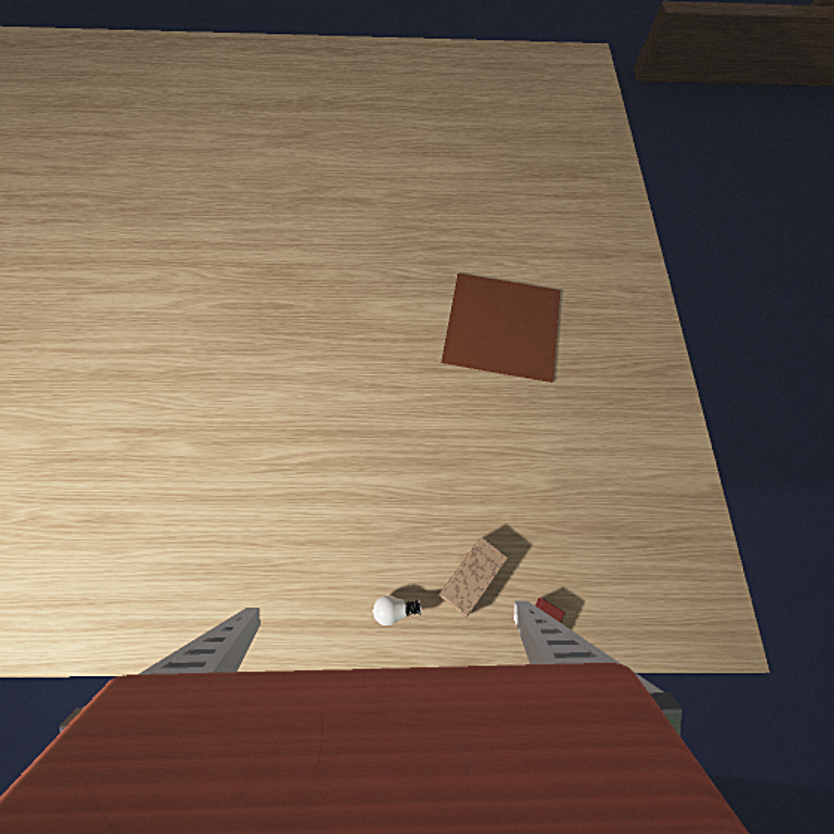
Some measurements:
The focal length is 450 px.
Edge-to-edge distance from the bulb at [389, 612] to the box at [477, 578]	1.5 cm
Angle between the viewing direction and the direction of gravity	22 degrees
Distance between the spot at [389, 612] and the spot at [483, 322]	27.8 cm
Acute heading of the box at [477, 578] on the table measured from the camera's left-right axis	51 degrees
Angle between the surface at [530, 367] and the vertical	90 degrees
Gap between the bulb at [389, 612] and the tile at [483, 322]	20.9 cm
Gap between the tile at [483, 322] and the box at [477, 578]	15.5 cm
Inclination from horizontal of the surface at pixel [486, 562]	0 degrees
